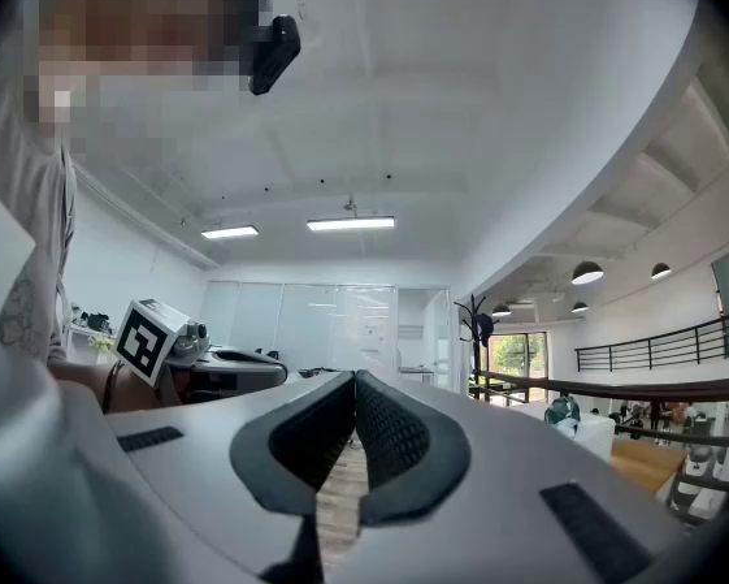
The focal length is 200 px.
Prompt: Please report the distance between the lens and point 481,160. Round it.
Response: 2.1 m

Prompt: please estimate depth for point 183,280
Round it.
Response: 3.4 m

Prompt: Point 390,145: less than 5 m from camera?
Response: yes

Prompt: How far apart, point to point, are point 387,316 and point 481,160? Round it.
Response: 2.8 m

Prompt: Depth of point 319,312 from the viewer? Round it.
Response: 3.4 m

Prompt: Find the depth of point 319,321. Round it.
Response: 3.4 m

